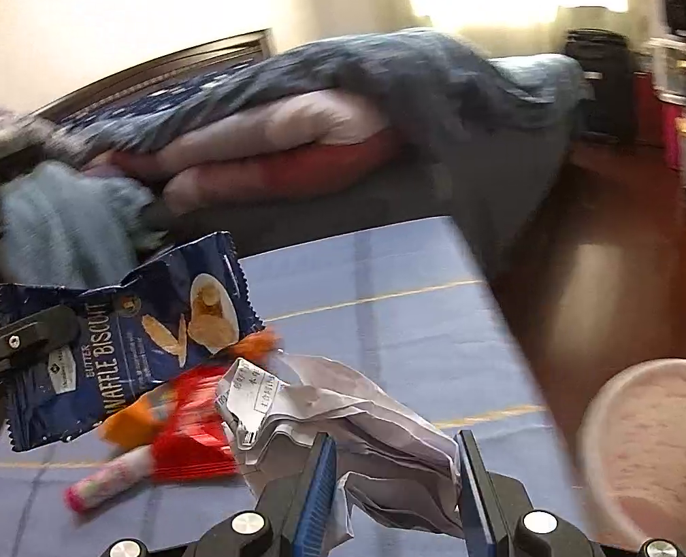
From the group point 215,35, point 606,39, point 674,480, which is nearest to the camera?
point 674,480

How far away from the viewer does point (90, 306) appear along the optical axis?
0.17 m

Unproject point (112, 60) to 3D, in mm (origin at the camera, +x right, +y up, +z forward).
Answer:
(-1383, 1324, 1946)

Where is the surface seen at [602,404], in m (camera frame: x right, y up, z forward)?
(0.229, -0.106, 0.304)

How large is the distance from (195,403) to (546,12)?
3.11 m

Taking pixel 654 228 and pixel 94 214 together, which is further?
pixel 654 228

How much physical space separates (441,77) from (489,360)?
467 mm

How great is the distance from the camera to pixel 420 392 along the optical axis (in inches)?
10.77

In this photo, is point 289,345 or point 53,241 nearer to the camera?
point 289,345

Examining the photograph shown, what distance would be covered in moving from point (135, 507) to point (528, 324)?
40.76 inches

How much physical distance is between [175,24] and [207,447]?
9.379 feet

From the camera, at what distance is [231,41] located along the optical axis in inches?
100.48

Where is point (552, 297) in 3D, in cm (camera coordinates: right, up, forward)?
(61.0, -4.3, 110.6)

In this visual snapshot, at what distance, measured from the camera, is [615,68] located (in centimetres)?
191.2

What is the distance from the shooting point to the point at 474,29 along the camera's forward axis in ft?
8.41

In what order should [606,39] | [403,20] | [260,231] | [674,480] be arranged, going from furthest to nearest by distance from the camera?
[403,20] → [606,39] → [260,231] → [674,480]

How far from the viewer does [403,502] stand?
0.378 ft

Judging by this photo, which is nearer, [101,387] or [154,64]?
[101,387]

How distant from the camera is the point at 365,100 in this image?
0.55 meters

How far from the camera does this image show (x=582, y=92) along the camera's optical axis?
1640mm

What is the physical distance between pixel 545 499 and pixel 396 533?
0.08 m

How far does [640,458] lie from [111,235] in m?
0.98

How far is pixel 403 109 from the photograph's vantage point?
537mm
